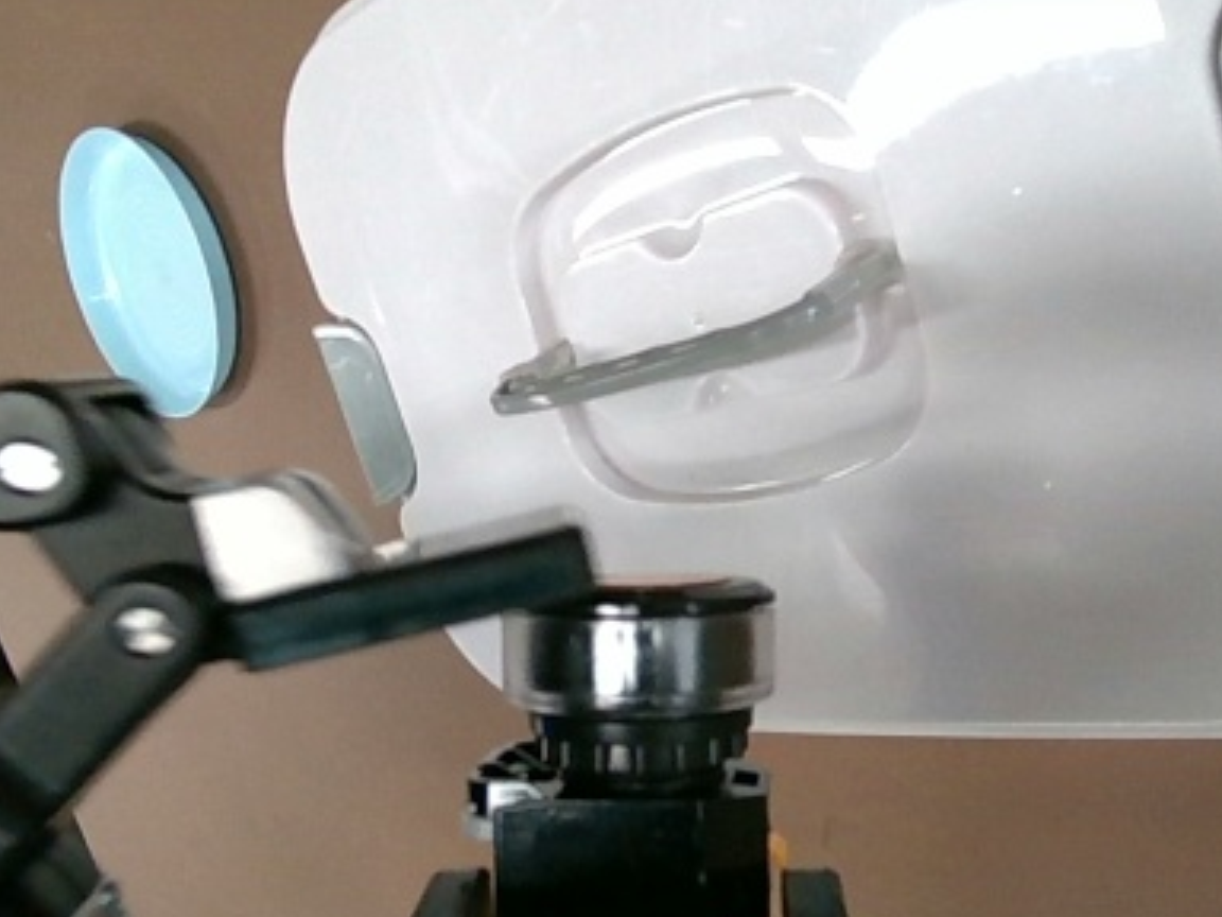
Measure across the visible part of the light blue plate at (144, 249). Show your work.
Actual size ≈ 17.9 cm
Edge pixels: (108, 127), (190, 412)
Apparent size = √((190 - 108)² + (412 - 127)²) = 297 px
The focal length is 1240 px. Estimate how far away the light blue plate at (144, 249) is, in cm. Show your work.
Distance from the camera = focal length · actual size / apparent size = 1240 · 17.9 / 297 = 74.7 cm
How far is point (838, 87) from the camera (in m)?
0.27
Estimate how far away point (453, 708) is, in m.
0.72
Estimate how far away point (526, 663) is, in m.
0.16
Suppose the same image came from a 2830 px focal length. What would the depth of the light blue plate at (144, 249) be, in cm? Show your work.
Distance from the camera = focal length · actual size / apparent size = 2830 · 17.9 / 297 = 170.6 cm
